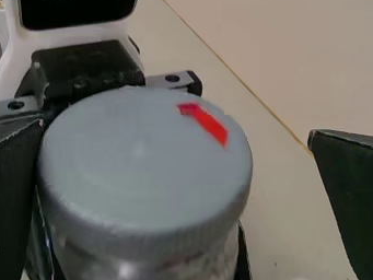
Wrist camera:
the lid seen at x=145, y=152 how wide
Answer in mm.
45 mm.
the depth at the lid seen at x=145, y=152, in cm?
9.5 cm.
